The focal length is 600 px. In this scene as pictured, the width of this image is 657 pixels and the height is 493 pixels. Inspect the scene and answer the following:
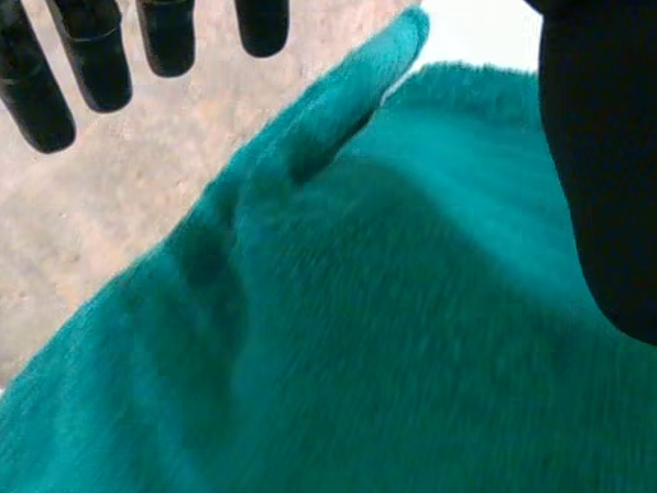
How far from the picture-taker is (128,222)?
48.4 centimetres

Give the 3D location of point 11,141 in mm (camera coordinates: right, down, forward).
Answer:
(-243, -81, 442)

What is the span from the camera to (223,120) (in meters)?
0.506

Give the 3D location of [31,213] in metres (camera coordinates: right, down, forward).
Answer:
(-0.234, -0.027, 0.453)

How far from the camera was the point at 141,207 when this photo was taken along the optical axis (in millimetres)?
487

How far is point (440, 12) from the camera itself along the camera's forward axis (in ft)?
1.587

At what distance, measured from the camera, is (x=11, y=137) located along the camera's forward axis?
44.2 centimetres

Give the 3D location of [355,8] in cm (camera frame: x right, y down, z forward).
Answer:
(2.3, -21.0, 54.2)

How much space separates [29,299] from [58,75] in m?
0.178

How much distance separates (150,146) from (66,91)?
0.076 m

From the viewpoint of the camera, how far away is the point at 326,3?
0.531 meters

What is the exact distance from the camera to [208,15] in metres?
0.490

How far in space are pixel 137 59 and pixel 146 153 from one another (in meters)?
0.073

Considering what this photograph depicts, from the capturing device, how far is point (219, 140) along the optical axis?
50.6 cm

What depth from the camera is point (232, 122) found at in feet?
1.669
